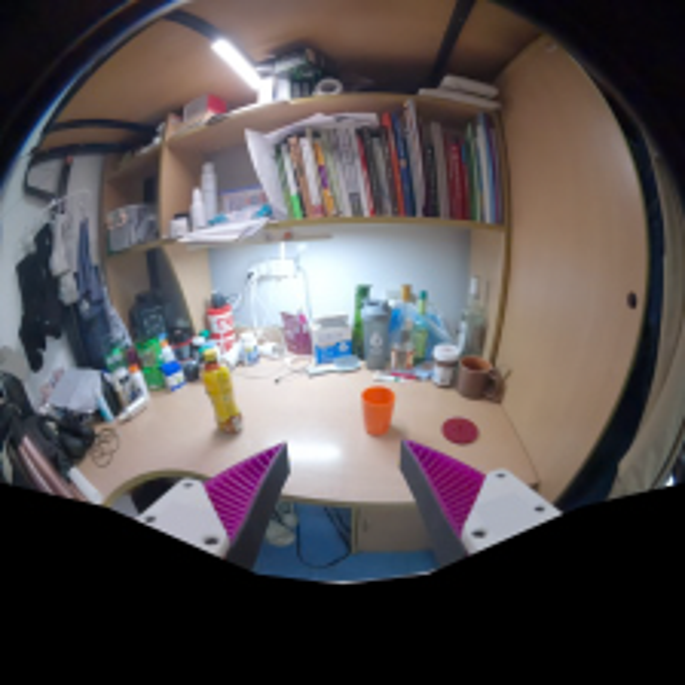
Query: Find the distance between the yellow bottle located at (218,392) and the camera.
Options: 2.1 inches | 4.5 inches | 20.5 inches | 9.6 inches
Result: 20.5 inches
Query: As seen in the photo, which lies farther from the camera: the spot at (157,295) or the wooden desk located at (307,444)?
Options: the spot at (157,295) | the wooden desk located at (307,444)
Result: the spot at (157,295)
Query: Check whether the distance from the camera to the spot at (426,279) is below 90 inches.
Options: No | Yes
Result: Yes
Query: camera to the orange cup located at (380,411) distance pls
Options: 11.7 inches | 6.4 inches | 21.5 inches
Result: 21.5 inches
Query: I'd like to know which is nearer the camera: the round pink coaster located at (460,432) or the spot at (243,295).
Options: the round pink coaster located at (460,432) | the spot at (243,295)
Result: the round pink coaster located at (460,432)
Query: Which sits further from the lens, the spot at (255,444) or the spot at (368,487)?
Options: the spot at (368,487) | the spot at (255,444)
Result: the spot at (255,444)
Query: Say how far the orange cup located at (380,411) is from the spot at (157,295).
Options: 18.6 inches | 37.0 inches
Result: 37.0 inches
